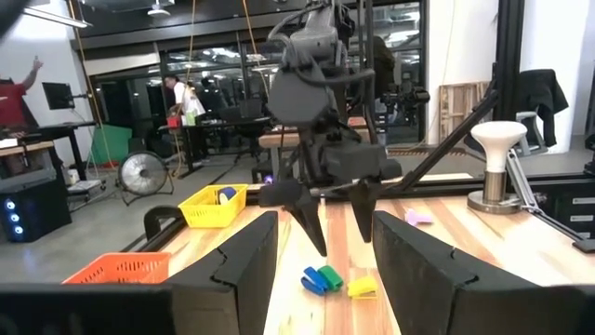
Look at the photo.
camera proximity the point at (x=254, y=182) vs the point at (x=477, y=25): The point at (x=254, y=182)
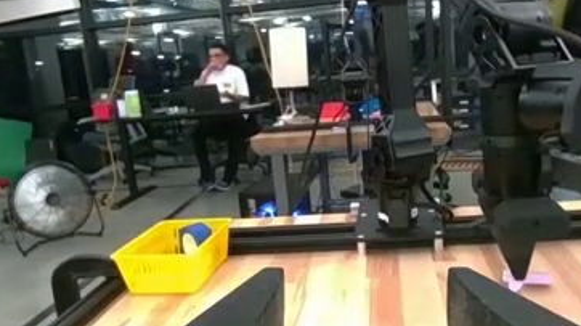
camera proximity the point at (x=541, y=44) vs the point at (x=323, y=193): The point at (x=541, y=44)
